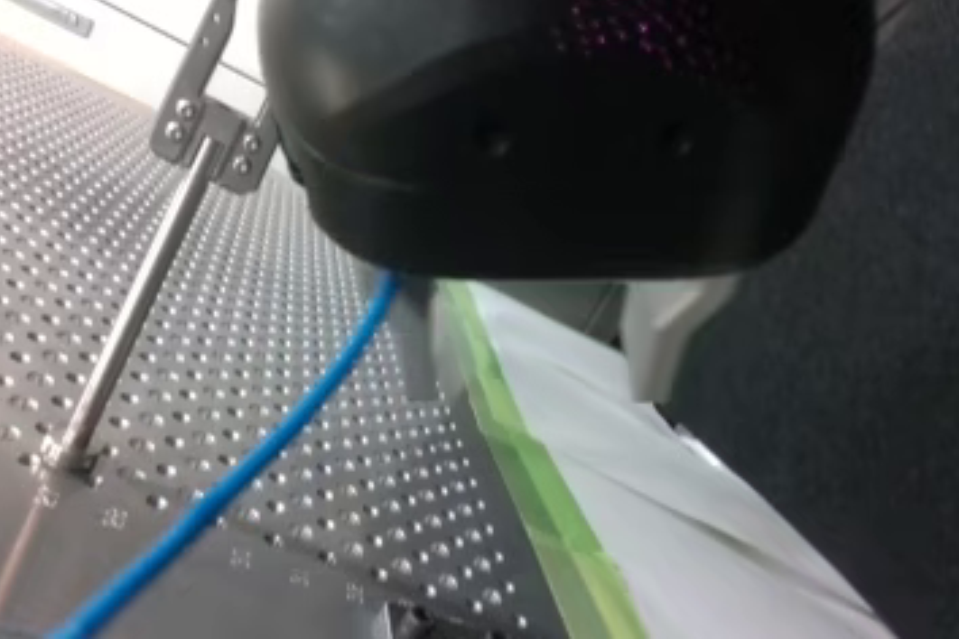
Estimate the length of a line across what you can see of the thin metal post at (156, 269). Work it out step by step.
True size ≈ 11.3 cm
Endpoints: (60, 465), (218, 145)
Size in the image = √((218 − 60)² + (465 − 145)²) = 357 px
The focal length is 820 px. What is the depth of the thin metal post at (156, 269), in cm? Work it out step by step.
Depth = focal length × true size ÷ size in the image = 820 × 11.3 ÷ 357 = 26.0 cm
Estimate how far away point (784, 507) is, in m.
0.752
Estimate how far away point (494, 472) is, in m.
0.432
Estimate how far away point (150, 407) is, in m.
0.316
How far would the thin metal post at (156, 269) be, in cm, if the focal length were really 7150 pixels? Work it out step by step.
Depth = focal length × true size ÷ size in the image = 7150 × 11.3 ÷ 357 = 226.3 cm
